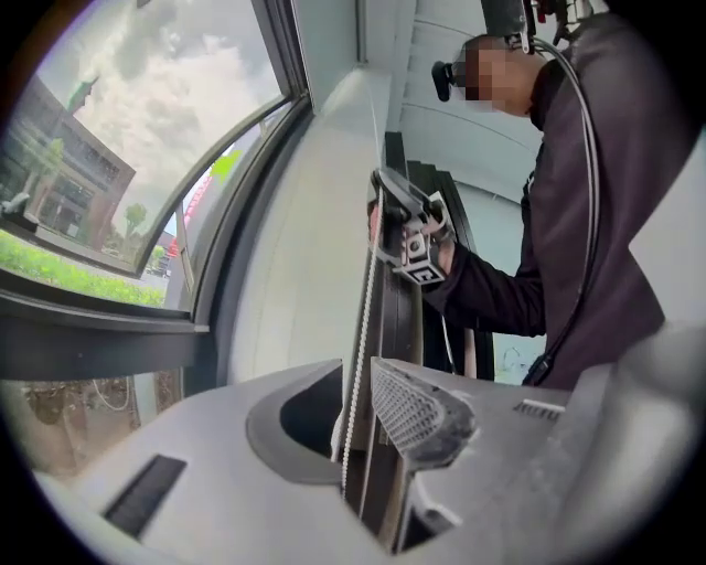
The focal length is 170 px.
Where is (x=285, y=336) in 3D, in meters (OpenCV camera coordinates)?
(-0.129, 0.101, 0.286)

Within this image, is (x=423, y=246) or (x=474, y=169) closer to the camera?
(x=423, y=246)

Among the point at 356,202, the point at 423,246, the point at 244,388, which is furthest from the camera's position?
the point at 356,202

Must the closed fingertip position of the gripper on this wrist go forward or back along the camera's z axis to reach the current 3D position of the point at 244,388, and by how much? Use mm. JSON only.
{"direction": "back", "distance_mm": 42}

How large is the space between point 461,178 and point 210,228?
2185mm

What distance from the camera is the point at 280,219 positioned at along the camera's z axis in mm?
338

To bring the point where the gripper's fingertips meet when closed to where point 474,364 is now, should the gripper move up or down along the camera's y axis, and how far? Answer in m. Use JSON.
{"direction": "down", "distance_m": 0.176}

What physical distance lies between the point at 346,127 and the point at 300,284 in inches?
19.92

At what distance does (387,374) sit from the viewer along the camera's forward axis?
94mm

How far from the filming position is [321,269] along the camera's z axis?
30.9cm

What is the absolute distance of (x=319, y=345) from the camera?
282 millimetres

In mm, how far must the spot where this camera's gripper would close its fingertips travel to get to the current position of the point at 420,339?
287

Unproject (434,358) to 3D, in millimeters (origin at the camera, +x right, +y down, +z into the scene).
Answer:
(200, 195, 376)

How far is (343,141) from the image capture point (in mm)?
392

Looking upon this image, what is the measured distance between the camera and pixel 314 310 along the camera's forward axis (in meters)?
0.294

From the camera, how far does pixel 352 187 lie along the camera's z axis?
0.349 meters

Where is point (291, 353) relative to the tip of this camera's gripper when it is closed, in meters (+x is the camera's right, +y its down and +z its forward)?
(-0.124, 0.079, 0.169)

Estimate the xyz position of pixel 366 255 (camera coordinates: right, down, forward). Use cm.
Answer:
(2.2, -4.9, 31.2)

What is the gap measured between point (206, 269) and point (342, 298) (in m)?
0.262

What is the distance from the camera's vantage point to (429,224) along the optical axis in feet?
0.791

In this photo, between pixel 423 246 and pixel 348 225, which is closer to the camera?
pixel 423 246

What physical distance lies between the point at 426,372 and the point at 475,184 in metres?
2.257

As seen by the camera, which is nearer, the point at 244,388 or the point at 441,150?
the point at 244,388

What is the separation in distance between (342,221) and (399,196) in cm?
14.4

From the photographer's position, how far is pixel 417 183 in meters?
0.548

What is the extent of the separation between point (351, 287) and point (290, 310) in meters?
0.121

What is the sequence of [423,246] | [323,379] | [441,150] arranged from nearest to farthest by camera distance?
[323,379]
[423,246]
[441,150]
